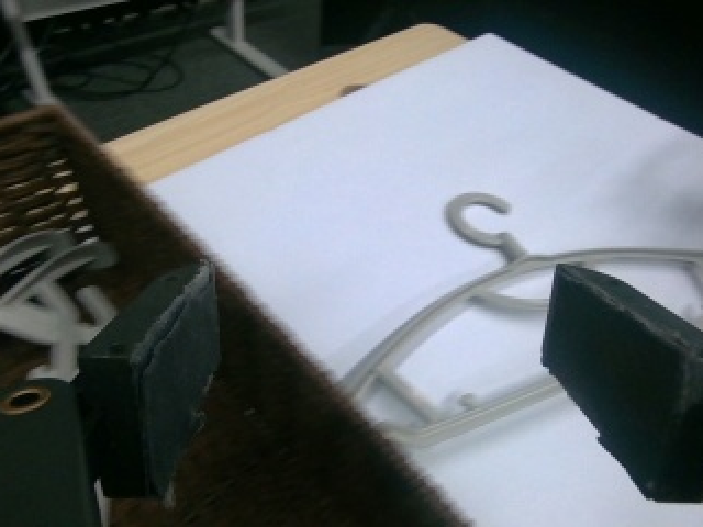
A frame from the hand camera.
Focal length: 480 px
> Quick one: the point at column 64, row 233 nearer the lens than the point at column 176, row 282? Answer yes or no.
no
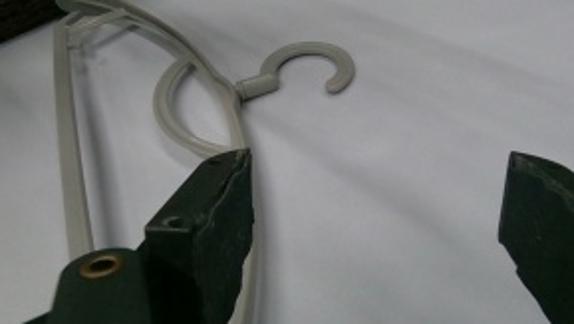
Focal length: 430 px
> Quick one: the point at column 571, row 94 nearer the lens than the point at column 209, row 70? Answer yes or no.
yes
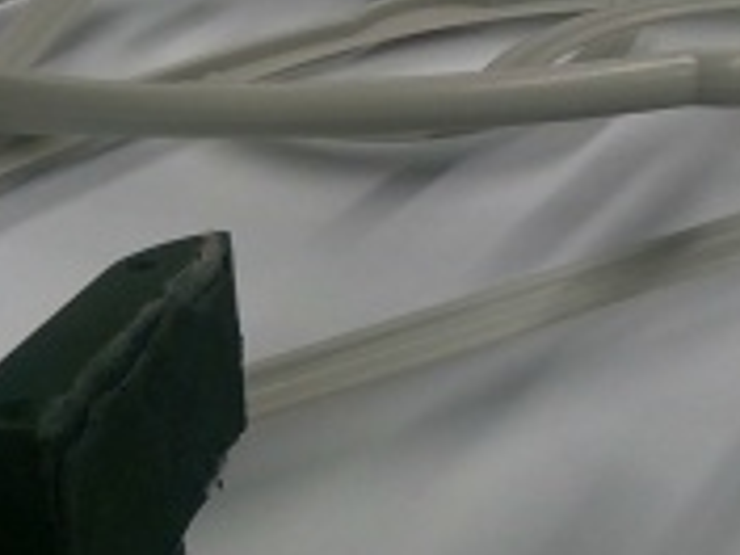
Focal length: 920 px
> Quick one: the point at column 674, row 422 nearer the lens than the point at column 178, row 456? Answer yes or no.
no
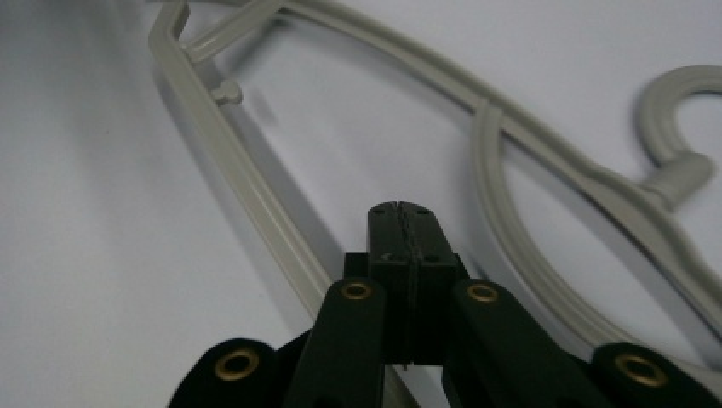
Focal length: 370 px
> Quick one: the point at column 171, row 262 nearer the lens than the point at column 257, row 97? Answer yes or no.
yes
